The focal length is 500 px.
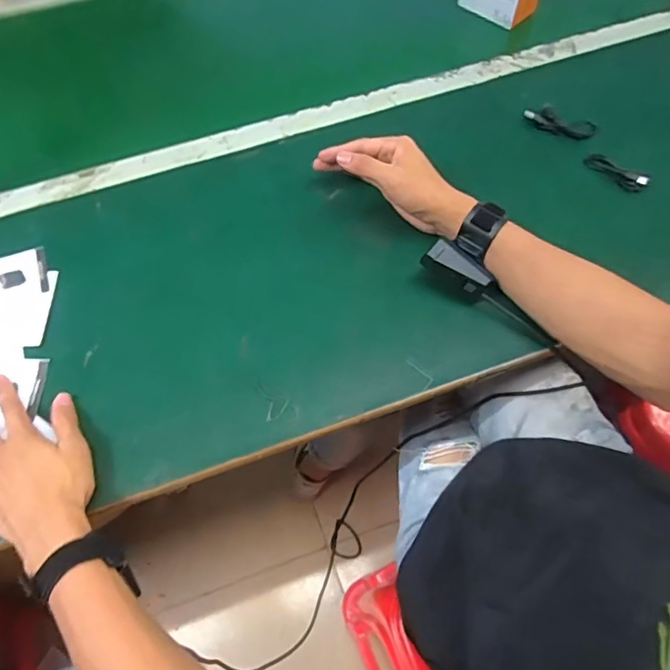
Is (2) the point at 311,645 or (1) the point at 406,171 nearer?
(1) the point at 406,171

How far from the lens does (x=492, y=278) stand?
50.4 cm

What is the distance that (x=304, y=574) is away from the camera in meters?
1.050

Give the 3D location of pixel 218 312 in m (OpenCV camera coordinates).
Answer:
(-0.135, -0.024, 0.579)

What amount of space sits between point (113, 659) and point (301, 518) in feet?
2.675

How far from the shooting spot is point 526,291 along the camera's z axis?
1.634ft

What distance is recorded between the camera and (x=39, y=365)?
0.504 metres

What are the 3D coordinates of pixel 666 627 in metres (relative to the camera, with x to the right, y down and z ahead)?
(0.164, 0.145, 0.236)

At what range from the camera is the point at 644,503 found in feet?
1.312

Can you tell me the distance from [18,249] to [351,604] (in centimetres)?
86.3

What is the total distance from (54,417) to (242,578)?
750 millimetres

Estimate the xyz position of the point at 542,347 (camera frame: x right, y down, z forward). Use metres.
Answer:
(0.207, 0.015, 0.500)

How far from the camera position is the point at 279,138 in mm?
661

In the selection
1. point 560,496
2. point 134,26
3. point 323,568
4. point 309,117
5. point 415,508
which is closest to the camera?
point 560,496

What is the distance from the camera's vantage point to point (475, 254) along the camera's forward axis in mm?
512

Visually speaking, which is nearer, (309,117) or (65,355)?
(65,355)

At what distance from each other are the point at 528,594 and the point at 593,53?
697 mm

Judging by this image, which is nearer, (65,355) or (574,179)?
(65,355)

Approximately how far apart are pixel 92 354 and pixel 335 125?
16.14 inches

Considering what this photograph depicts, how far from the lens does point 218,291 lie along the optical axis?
0.582 metres

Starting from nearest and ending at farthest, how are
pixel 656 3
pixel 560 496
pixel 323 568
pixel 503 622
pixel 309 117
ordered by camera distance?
pixel 503 622
pixel 560 496
pixel 309 117
pixel 656 3
pixel 323 568

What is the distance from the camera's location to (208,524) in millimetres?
1081

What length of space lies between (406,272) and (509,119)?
0.256 m
